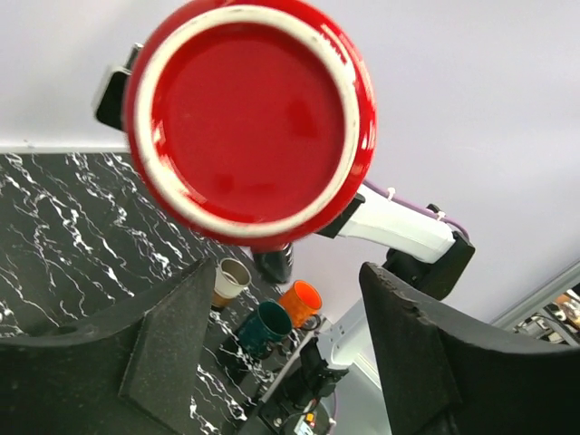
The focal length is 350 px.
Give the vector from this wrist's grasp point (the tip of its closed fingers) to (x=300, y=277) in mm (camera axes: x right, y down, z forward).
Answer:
(28, 141, 847)

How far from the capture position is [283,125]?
111mm

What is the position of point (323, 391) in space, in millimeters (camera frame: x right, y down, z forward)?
(57, 310, 636)

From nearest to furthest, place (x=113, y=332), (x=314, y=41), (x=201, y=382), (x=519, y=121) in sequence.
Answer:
(x=113, y=332) < (x=314, y=41) < (x=201, y=382) < (x=519, y=121)

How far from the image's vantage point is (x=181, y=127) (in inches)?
4.45

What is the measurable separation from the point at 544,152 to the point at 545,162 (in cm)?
2.1

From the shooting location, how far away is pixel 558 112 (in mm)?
709

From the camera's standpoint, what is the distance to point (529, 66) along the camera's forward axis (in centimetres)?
70.8

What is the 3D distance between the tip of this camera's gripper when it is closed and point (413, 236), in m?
0.333

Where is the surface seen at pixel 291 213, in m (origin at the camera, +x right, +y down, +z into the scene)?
(0.000, -0.002, 0.114)

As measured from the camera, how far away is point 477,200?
795 mm

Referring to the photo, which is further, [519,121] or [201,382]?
[519,121]

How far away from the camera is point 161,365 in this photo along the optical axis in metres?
0.087

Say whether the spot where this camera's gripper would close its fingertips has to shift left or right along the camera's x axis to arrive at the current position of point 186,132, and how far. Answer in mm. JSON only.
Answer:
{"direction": "left", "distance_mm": 32}

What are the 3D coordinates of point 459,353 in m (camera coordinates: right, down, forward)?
(0.030, 0.023, 0.061)

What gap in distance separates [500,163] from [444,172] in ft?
0.376

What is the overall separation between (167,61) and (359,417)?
0.863m

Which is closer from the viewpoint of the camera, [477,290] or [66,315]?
[66,315]

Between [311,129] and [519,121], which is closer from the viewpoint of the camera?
[311,129]

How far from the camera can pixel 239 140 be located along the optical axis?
113 mm

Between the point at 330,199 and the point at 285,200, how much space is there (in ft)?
0.047

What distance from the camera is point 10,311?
499mm

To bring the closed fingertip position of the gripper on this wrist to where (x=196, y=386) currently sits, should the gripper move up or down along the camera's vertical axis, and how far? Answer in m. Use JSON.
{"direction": "down", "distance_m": 0.262}

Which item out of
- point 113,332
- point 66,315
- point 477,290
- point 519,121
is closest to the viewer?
point 113,332

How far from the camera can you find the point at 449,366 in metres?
0.065

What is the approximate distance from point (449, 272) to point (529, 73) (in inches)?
20.21

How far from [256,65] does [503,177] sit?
0.816 metres
